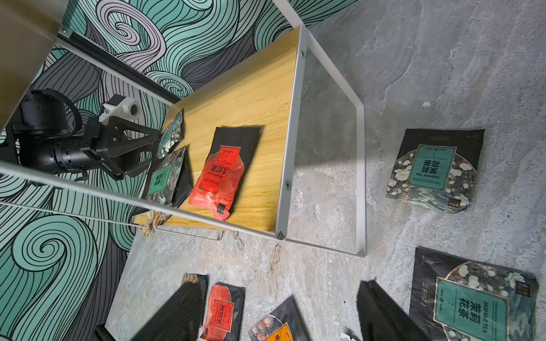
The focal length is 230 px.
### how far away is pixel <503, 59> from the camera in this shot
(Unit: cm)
I'd say 24.1 cm.

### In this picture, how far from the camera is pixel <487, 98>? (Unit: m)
Around 0.239 m.

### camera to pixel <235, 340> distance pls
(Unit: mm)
Pixel <235, 340> sits about 351 mm away.

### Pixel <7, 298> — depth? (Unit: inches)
It's about 21.5 in away.

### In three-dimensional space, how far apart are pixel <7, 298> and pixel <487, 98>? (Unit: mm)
approx 979 mm

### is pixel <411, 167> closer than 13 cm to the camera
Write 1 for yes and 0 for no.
0

